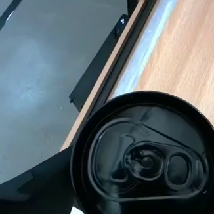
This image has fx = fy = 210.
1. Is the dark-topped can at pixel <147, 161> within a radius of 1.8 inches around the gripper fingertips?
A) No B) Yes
B
